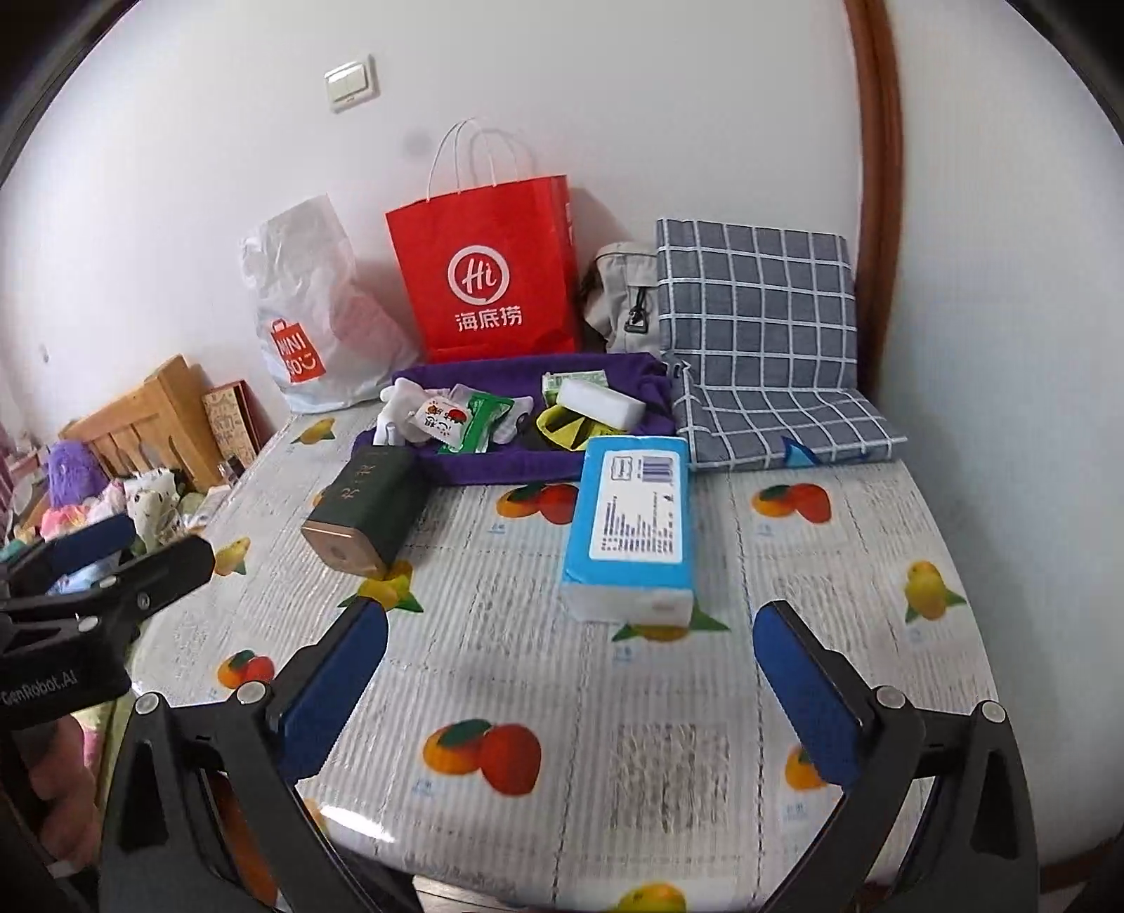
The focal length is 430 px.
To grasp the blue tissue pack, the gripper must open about 8.8 cm.
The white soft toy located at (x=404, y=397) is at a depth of 47.1 cm.
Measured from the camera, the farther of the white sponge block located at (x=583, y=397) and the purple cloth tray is the purple cloth tray.
